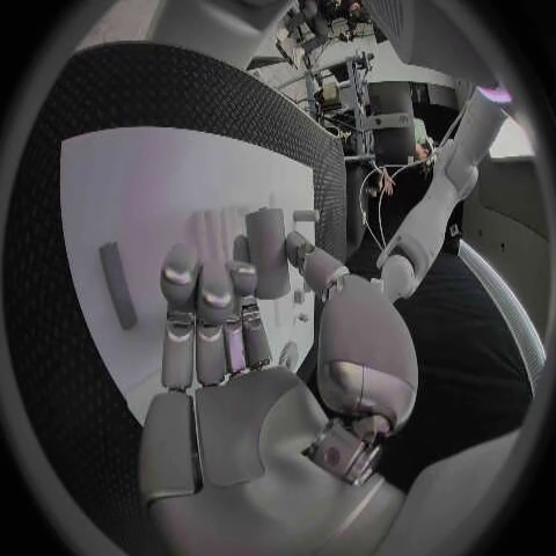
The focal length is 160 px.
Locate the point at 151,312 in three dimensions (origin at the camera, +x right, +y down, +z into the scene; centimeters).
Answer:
(-10.4, 2.4, 10.6)

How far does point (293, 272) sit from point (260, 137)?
184mm

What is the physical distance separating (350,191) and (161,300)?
1354 mm

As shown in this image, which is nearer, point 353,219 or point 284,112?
point 284,112

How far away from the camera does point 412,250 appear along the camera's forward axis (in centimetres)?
28.0

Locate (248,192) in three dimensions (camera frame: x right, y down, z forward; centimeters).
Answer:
(-3.1, -8.2, 17.7)

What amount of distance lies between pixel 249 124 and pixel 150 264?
17.6 centimetres

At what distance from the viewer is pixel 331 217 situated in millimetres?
451

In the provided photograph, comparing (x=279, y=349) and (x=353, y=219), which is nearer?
(x=279, y=349)

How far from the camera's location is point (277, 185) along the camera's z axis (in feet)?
0.717

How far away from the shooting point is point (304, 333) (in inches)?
14.48

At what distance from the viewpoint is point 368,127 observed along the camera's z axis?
2.470 feet

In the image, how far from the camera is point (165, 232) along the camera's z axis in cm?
11.0

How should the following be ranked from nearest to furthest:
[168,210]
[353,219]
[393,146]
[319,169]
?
1. [168,210]
2. [319,169]
3. [393,146]
4. [353,219]

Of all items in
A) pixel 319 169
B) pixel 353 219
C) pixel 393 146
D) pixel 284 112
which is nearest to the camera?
pixel 284 112

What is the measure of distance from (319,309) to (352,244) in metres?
1.012

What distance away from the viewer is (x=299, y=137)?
0.847ft

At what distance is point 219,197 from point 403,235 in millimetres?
394

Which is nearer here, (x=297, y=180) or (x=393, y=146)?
(x=297, y=180)

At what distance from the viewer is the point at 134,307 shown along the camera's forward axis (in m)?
0.095

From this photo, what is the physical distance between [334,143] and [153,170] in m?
0.530

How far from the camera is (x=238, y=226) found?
172mm

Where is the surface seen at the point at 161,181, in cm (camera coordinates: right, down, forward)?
(-9.4, -6.4, 10.0)
